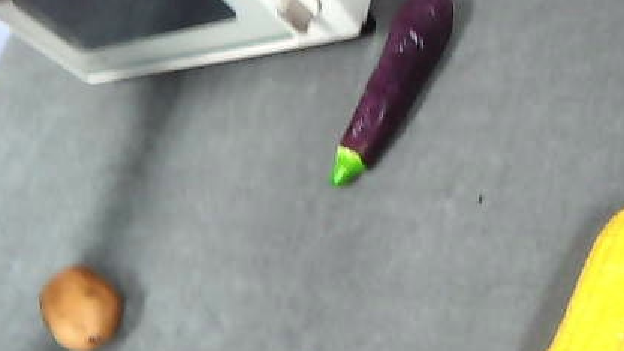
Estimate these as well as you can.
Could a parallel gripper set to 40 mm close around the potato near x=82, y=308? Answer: No
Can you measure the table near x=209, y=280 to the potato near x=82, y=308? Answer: 110 mm
